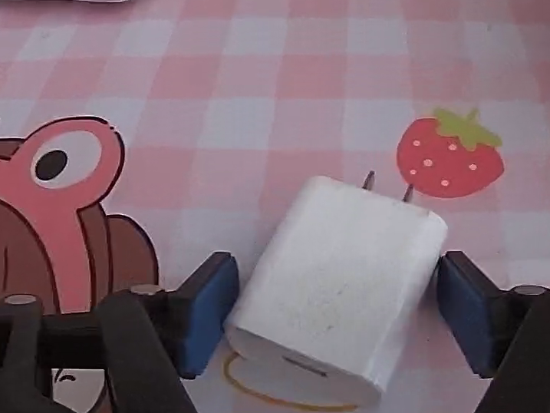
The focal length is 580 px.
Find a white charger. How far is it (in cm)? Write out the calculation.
Pixel: (327, 302)
Edges: (262, 254), (409, 318)
Size in pixels = √((409 − 262)² + (318 − 254)²) = 160 px
Real size ≈ 4.0 cm
Depth = focal length × real size / size in pixels = 580 × 4.0 / 160 = 14.5 cm
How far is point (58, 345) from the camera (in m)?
0.080
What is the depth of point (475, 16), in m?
0.253
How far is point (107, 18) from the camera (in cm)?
25.7
